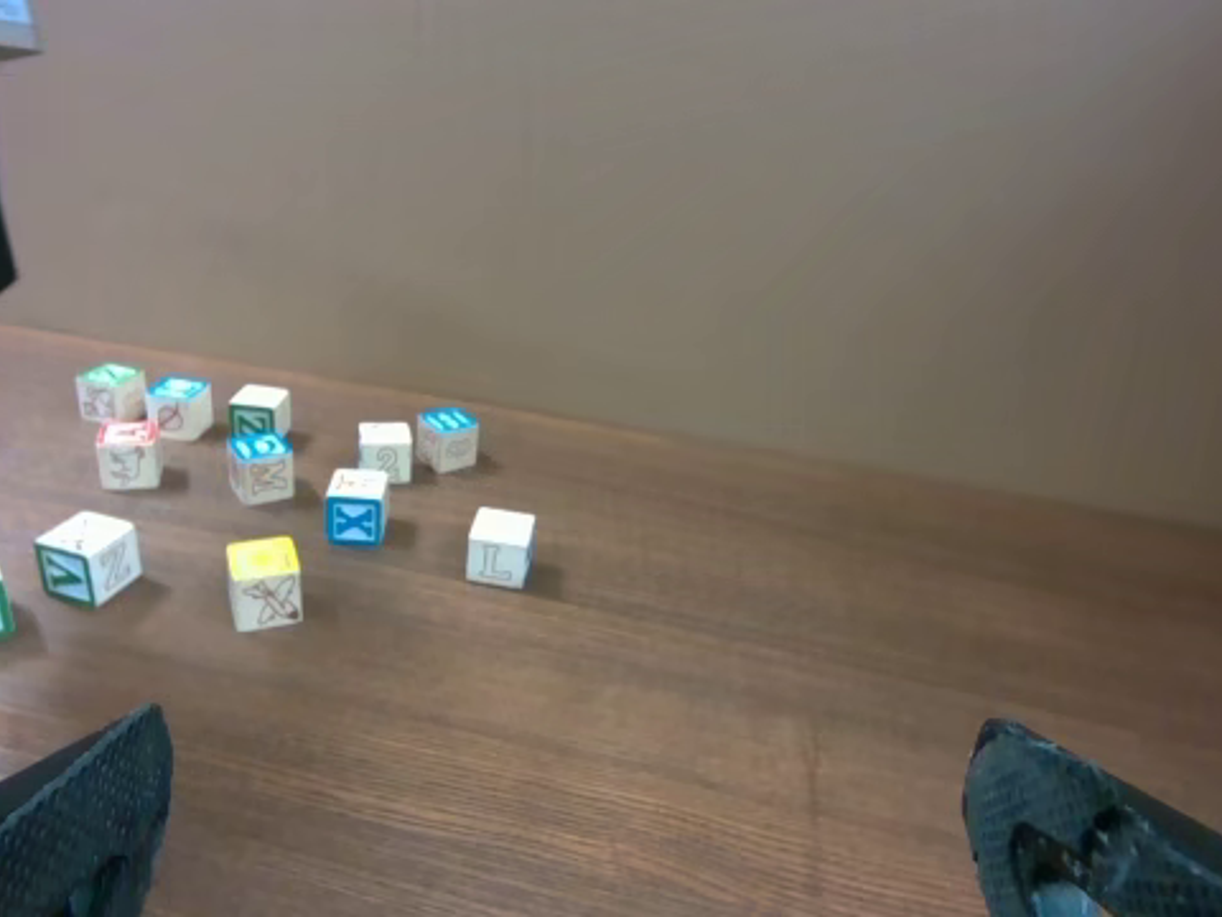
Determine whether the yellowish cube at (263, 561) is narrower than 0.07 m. Yes.
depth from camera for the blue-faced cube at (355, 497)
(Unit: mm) 441 mm.
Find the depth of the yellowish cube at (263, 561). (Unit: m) 0.376 m.
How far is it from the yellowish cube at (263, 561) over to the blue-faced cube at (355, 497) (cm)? 7.5 cm.
